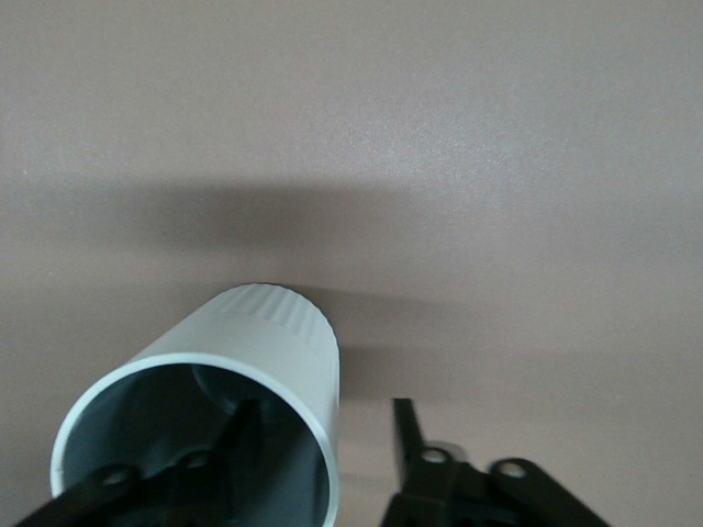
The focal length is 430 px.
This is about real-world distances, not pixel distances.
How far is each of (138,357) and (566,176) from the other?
18.9 centimetres

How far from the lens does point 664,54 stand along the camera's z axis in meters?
0.185

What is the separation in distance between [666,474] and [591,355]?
3.25 inches

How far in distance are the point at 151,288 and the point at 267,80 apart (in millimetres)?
113

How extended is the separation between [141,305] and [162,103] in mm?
96

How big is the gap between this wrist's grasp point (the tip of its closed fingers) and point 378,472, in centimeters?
8.4

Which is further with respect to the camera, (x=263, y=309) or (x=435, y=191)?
(x=435, y=191)

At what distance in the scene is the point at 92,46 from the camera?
0.607ft

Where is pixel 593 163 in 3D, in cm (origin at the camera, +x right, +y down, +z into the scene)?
(11.0, -4.7, 19.5)

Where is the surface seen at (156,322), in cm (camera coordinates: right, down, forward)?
(-9.8, 2.8, 21.0)

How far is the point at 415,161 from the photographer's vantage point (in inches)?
7.67

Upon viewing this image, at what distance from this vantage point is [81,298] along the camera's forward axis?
207 millimetres

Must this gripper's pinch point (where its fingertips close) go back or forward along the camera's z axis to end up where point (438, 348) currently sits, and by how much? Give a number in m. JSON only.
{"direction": "forward", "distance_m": 0.048}

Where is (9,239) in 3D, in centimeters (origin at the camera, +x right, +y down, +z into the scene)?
(-16.5, -1.2, 20.2)

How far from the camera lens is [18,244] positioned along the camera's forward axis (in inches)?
7.96

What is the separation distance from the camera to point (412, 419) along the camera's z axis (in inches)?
5.49

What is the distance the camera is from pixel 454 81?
188 millimetres

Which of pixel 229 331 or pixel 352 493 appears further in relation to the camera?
pixel 352 493

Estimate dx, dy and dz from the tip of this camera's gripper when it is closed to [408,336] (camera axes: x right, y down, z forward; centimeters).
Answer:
(3.7, -2.4, 4.7)

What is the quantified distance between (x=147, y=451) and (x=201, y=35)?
17.3cm

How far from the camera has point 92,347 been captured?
21.2 cm

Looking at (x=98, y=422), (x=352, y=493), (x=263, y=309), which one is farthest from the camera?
(x=352, y=493)

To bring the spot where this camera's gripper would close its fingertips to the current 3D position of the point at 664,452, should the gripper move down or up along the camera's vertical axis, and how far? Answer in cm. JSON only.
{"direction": "down", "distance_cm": 4.0}

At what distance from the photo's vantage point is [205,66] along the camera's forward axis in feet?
0.613

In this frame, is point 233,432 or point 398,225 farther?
point 398,225

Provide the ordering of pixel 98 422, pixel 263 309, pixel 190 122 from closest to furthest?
pixel 98 422 < pixel 263 309 < pixel 190 122

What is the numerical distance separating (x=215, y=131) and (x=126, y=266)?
0.078 m
